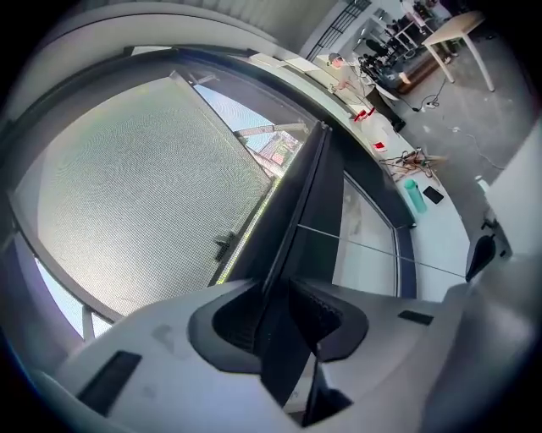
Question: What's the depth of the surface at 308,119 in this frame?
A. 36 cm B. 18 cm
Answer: A.

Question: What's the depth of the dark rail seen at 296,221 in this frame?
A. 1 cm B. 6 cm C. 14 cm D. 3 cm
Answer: C.

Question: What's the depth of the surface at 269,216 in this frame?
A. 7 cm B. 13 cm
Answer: B.

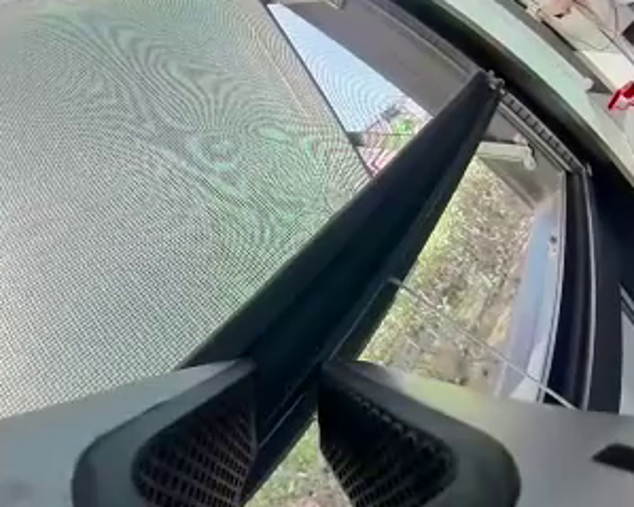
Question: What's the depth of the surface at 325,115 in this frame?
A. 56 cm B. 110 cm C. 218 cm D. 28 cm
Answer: A.

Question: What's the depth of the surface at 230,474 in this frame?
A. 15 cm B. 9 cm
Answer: B.

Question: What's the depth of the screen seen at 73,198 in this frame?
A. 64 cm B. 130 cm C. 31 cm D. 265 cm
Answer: C.

